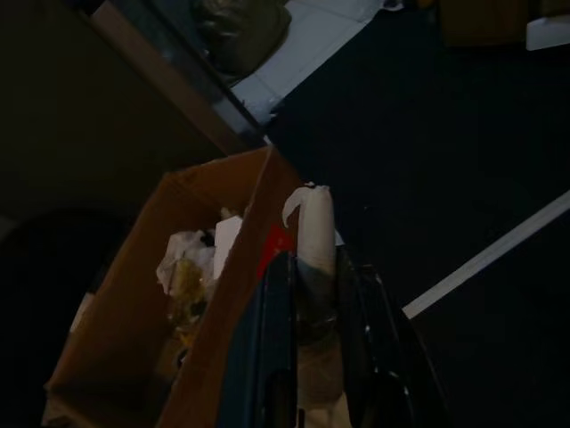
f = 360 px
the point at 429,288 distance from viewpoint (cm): 81.6
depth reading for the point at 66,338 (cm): 59.7
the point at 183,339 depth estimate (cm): 58.2
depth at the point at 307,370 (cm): 10.1
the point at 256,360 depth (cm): 6.6
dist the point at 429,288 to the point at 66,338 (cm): 72.2
